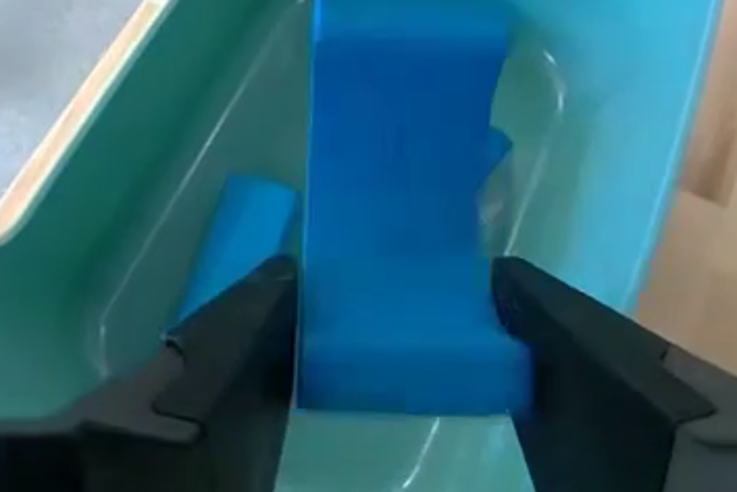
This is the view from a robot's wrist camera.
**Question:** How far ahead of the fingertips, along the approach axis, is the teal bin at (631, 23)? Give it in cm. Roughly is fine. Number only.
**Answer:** 11

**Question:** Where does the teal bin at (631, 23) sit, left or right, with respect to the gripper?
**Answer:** right

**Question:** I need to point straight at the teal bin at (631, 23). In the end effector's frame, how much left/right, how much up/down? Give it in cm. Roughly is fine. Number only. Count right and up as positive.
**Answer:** 8, 3

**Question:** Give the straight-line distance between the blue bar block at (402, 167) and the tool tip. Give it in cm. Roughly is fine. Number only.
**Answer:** 2

